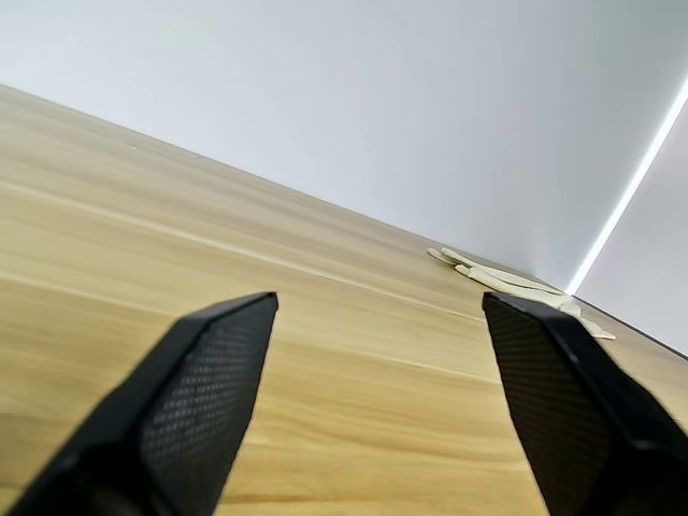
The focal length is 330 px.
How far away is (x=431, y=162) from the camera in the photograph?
2.137 feet

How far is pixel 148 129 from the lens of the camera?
0.529 m

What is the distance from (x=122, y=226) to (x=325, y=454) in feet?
0.747

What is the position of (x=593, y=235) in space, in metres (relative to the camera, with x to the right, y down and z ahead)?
(0.611, -0.100, 0.820)

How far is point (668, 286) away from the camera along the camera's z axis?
2.337ft

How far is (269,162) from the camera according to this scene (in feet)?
1.934

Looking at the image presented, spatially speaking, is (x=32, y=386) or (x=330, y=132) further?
(x=330, y=132)

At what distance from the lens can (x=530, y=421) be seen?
0.240ft

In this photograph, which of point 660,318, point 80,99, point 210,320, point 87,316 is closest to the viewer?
point 210,320

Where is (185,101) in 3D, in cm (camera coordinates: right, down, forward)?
(-26.3, -27.8, 52.1)

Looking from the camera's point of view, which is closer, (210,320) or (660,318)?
(210,320)

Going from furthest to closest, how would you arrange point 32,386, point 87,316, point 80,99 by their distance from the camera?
point 80,99 → point 87,316 → point 32,386

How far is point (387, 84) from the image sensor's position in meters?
0.575

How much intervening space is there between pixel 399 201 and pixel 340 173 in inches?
5.35

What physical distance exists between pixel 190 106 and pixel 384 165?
345 millimetres

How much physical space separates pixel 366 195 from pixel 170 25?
1.313 feet

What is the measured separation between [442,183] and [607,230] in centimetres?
47.4

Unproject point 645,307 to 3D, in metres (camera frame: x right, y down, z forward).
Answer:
(0.669, 0.073, 0.735)

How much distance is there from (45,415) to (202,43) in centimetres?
56.6

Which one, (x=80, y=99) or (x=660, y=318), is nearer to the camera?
(x=80, y=99)

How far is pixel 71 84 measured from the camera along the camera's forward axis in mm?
479

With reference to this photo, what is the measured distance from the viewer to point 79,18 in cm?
44.5

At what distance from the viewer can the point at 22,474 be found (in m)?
0.091
